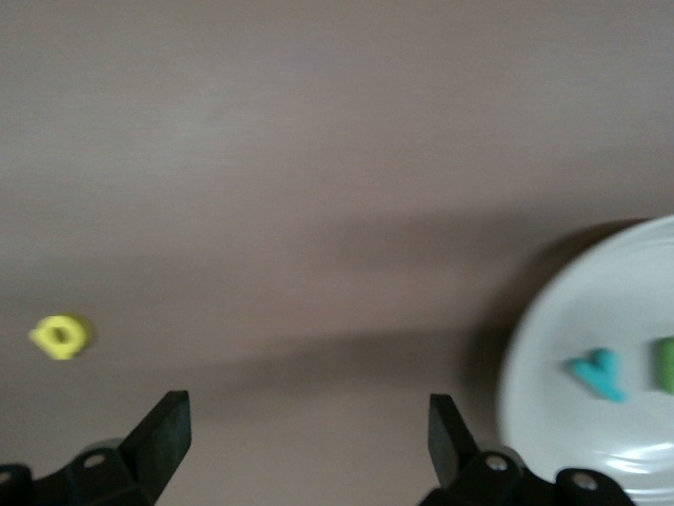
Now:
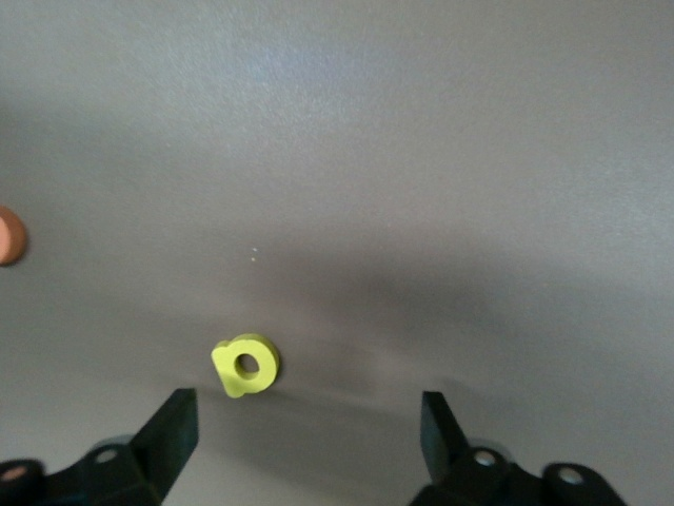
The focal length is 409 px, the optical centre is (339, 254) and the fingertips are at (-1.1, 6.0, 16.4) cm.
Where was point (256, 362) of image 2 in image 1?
[69, 331]
